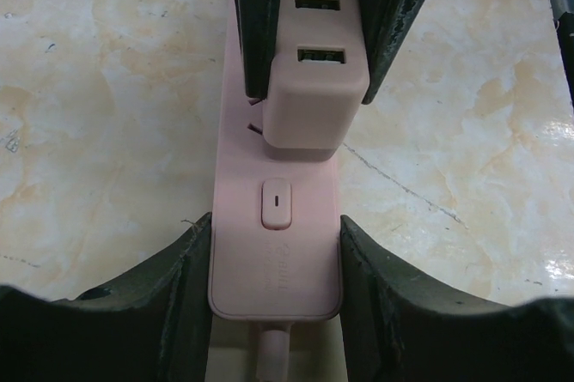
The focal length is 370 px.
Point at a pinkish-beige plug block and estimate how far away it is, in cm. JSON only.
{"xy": [310, 90], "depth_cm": 9.7}
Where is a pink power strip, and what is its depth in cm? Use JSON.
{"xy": [274, 263], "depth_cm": 11.9}
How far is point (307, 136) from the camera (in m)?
0.116
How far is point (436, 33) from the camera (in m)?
0.207
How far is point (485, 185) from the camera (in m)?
0.167
